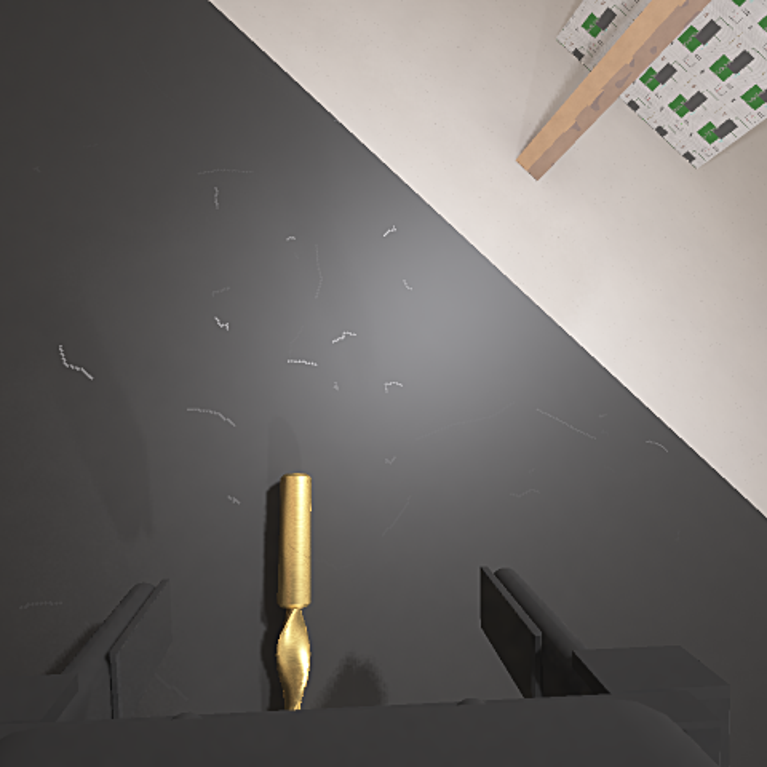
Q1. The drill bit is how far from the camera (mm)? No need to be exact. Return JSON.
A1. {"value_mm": 114}

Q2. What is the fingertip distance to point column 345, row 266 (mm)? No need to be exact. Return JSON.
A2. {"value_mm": 110}

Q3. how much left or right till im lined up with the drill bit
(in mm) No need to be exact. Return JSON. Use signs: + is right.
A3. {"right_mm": -8}

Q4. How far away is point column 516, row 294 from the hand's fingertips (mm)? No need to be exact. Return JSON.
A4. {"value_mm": 140}

